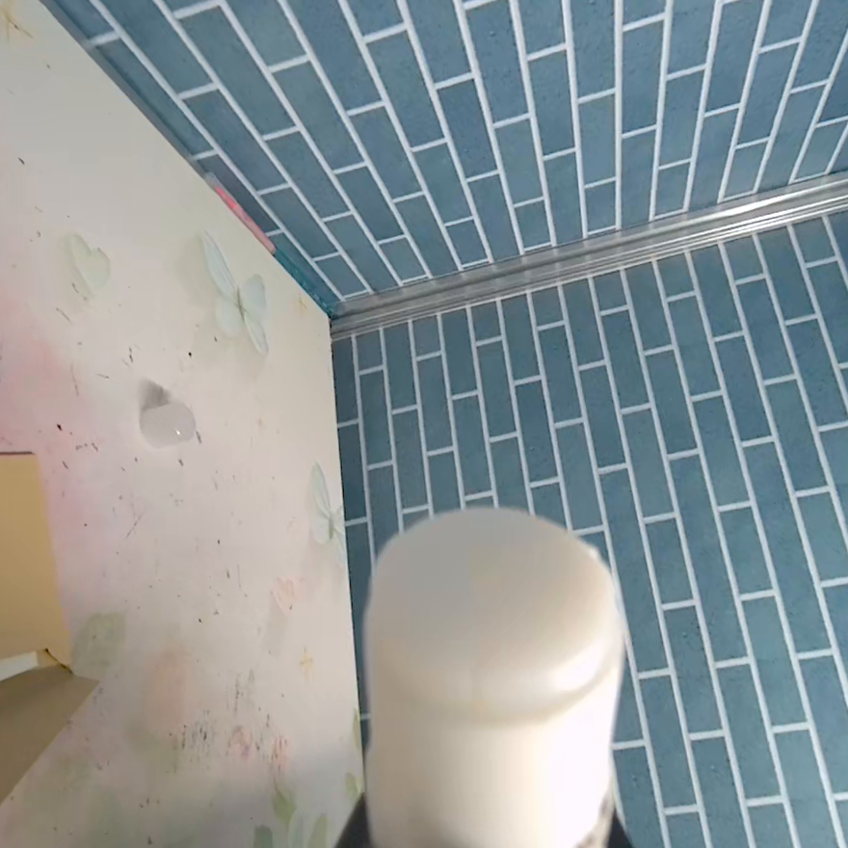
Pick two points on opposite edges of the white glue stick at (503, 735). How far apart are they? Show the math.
True size ≈ 2.2 cm
Edge pixels: (372, 735), (611, 735)
Apparent size = 611 - 372 = 239 px
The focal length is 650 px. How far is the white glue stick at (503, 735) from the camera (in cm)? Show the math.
Depth = focal length · true size / apparent size = 650 · 2.2 / 239 = 6.0 cm
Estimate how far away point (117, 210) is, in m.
0.450
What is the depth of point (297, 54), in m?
0.518
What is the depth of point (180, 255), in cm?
51.5
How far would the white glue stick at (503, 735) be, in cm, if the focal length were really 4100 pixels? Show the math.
Depth = focal length · true size / apparent size = 4100 · 2.2 / 239 = 37.7 cm
